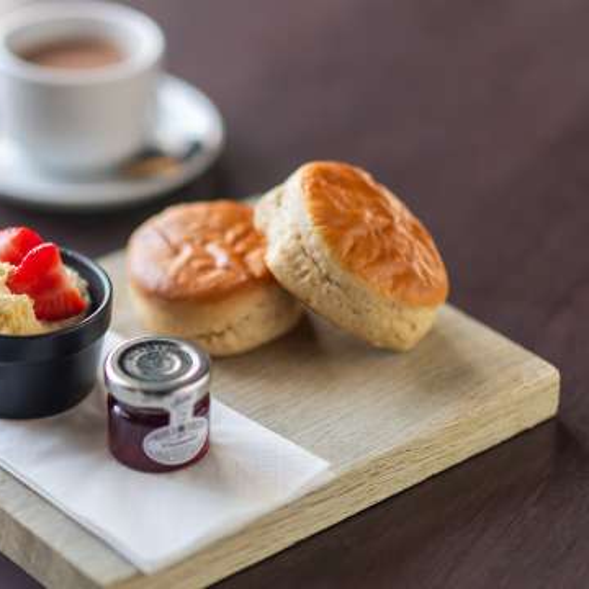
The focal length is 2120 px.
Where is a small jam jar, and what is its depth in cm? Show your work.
Position in the image: (157, 403)
Edges: (157, 336), (161, 472)
Apparent span = √((161 − 157)² + (472 − 336)²) = 136 px
Physical span ≈ 5.3 cm
Depth = focal length × physical span ÷ apparent span = 2120 × 5.3 ÷ 136 = 82.6 cm
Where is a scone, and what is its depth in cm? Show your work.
Position in the image: (354, 254)
Edges: (282, 185), (431, 326)
Apparent span = √((431 − 282)² + (326 − 185)²) = 205 px
Physical span ≈ 8.8 cm
Depth = focal length × physical span ÷ apparent span = 2120 × 8.8 ÷ 205 = 91.0 cm
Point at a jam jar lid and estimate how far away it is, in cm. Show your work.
Position in the image: (156, 370)
Edges: (105, 373), (210, 368)
Apparent span = √((210 − 105)² + (373 − 368)²) = 105 px
Physical span ≈ 4.1 cm
Depth = focal length × physical span ÷ apparent span = 2120 × 4.1 ÷ 105 = 82.8 cm
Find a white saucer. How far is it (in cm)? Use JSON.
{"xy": [97, 190], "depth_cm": 108.6}
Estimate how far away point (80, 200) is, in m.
1.074
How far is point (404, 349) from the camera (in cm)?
92.4
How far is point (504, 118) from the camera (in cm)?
118.6
